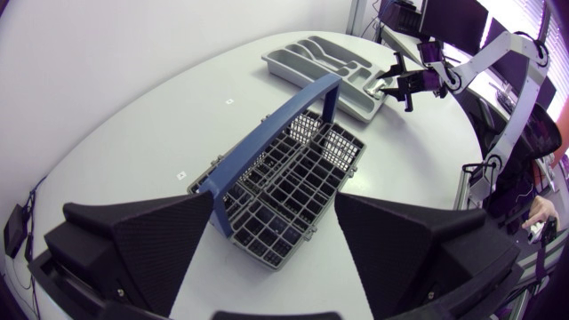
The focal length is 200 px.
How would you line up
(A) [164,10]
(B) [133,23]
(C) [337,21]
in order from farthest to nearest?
(C) [337,21] → (A) [164,10] → (B) [133,23]

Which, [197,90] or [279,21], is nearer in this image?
[197,90]

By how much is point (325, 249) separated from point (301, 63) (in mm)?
505

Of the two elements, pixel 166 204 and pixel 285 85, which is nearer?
pixel 166 204

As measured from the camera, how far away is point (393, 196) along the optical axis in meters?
0.352

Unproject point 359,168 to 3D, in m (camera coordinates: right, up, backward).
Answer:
(0.174, -0.049, -0.394)

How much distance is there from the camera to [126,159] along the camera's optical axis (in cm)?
39.2

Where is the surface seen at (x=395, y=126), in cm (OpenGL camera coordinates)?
(31.9, 4.9, -47.3)

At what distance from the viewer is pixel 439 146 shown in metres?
0.435

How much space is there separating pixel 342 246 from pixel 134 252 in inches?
12.95

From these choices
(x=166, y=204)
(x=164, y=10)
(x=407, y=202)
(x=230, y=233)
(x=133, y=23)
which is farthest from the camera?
(x=164, y=10)

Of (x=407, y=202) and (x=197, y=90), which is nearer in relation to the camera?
(x=407, y=202)

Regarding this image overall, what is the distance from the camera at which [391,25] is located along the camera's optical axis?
3.374 feet

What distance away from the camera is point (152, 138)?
0.433m

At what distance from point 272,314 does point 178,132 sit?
1.414 ft

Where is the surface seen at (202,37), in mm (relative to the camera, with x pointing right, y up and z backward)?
(-258, 374, -599)

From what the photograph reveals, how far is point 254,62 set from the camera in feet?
2.102

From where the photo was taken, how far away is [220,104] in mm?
507

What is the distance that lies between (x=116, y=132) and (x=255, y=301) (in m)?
0.551

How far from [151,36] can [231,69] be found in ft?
0.954

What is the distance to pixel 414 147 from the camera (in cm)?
43.1

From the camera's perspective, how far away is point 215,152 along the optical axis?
413 mm

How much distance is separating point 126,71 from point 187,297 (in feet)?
2.000
